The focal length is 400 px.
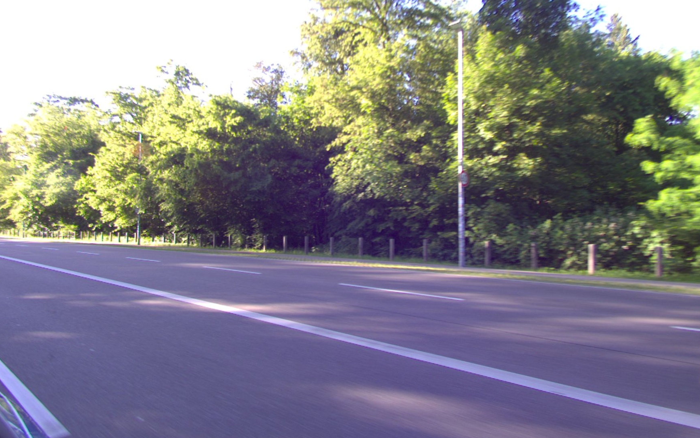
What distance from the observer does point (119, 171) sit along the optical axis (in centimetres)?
3032

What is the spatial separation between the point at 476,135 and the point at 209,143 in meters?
13.8

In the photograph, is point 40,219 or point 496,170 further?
point 40,219

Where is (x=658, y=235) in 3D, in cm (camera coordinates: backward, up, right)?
(-1228, -48, 917)

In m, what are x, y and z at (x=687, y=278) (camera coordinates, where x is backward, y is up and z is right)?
(-11.09, -1.55, 9.04)

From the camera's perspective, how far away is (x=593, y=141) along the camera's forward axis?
16713mm

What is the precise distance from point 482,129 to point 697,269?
25.7 feet

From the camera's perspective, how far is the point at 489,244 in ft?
48.0

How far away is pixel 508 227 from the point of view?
1481cm

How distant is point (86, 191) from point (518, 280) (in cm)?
4200

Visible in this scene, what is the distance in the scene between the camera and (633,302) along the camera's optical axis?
7.08 m

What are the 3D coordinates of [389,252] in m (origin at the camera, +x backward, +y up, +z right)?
(-18.12, -1.46, 1.76)

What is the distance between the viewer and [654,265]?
1225cm

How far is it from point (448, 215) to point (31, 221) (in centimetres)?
5280

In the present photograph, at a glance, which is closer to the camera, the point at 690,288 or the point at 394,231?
the point at 690,288

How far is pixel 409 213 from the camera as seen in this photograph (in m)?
17.5

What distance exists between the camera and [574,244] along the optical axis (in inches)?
525

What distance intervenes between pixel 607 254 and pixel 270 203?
1540cm

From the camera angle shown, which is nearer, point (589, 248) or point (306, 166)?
point (589, 248)

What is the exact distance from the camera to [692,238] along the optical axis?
12.3 meters

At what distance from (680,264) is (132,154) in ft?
109

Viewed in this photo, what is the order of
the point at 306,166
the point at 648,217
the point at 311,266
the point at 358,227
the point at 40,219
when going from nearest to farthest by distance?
the point at 311,266 → the point at 648,217 → the point at 358,227 → the point at 306,166 → the point at 40,219

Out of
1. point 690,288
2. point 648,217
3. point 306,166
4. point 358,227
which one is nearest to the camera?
point 690,288
